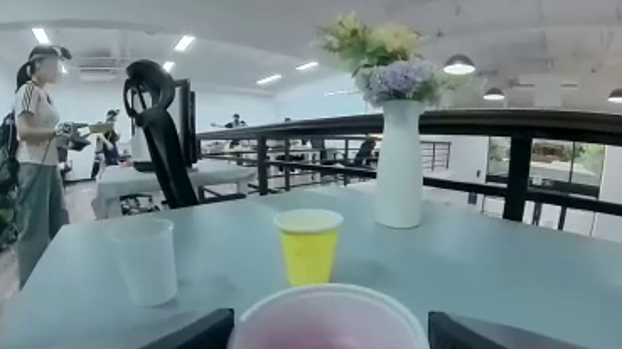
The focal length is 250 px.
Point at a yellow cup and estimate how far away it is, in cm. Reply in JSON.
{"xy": [309, 246], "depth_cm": 25.8}
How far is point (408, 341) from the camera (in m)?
0.081
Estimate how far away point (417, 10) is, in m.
3.939
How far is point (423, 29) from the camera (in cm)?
432.8
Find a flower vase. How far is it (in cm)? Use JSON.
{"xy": [398, 172], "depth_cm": 47.3}
